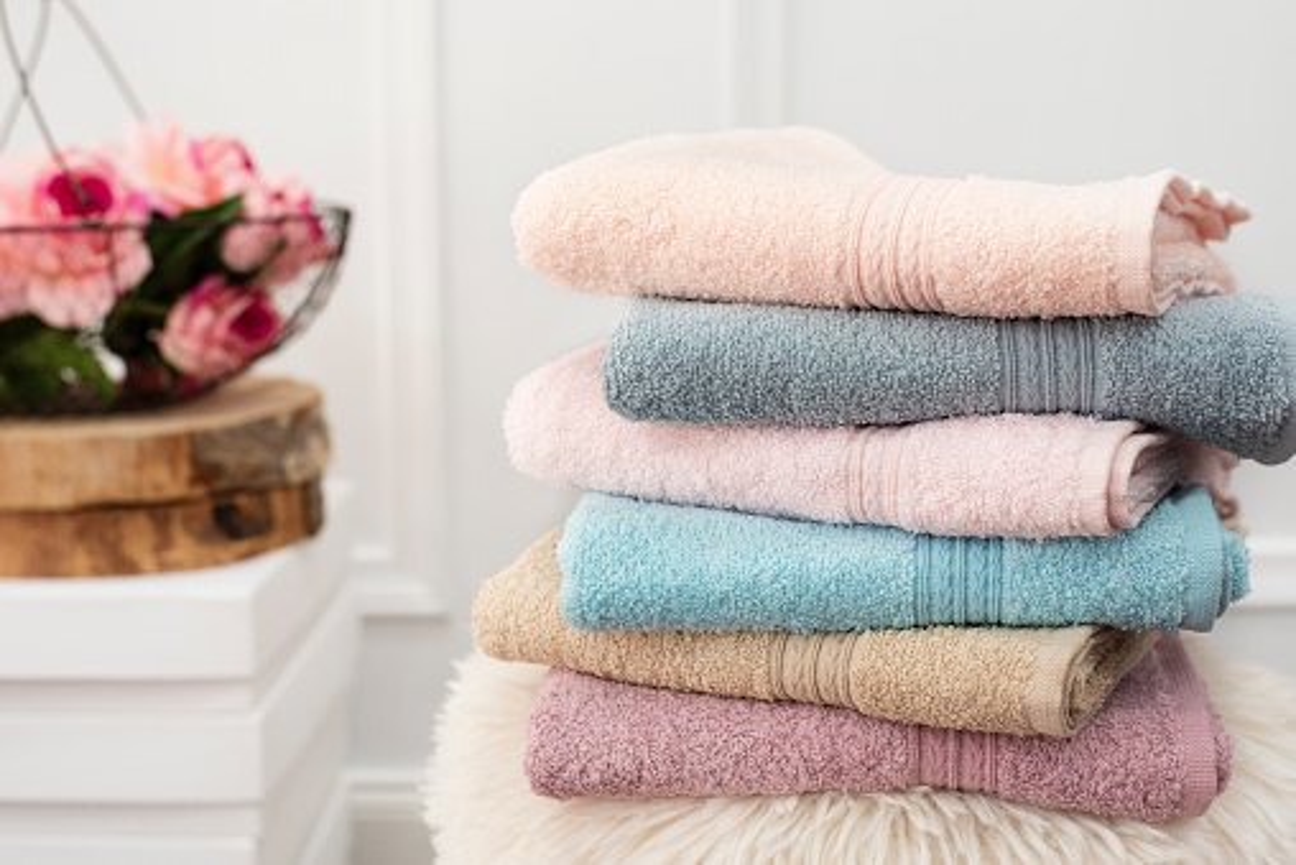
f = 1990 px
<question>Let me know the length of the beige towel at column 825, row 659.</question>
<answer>11.1 in</answer>
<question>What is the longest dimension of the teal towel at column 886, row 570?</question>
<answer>11.9 in</answer>
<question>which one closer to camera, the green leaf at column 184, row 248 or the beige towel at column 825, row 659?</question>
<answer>the beige towel</answer>
